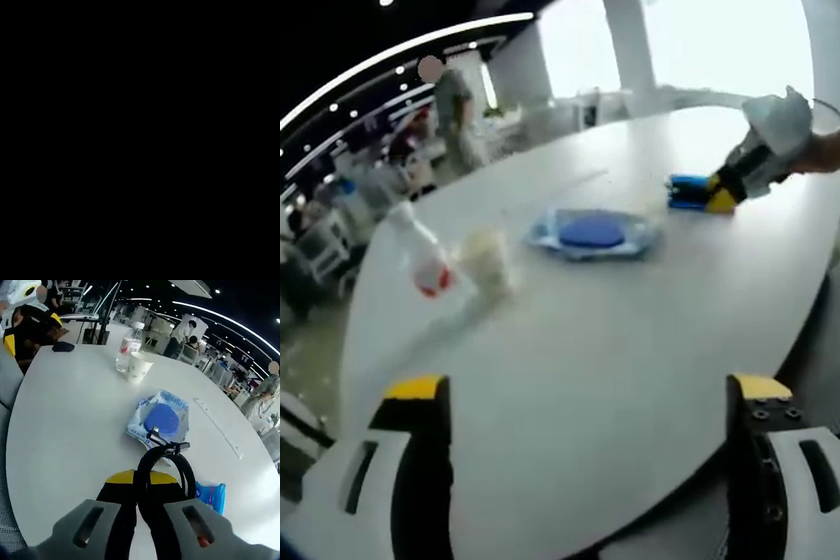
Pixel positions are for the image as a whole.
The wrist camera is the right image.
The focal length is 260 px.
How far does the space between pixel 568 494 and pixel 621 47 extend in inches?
137.90

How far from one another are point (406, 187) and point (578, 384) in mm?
2493

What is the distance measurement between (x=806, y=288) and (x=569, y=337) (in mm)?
319

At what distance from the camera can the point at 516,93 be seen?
433.9 cm

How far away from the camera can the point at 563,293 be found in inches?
13.55

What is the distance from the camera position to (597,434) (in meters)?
0.200

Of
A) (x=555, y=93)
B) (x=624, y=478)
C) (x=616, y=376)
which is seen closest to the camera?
(x=624, y=478)

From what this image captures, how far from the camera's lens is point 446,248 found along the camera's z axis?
53.0cm

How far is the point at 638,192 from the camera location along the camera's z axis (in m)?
0.516

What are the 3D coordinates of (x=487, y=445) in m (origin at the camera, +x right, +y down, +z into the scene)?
(-0.074, 0.160, 0.211)

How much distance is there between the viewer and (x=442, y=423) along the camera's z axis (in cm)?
7.5

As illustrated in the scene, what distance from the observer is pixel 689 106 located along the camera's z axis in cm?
194.6

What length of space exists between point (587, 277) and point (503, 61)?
6006 millimetres

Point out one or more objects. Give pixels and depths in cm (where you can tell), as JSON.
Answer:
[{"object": "packet", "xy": [593, 232], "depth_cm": 40.9}, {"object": "small blue pack", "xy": [686, 191]}, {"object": "bottle", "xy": [426, 261], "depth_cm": 27.8}, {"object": "cup", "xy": [490, 261], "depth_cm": 32.8}]

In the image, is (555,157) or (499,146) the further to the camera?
(499,146)

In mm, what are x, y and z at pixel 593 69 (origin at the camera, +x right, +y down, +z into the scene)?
(392, -2846, 2677)

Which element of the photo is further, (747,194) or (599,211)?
(599,211)

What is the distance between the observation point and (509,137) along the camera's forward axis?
2846 mm
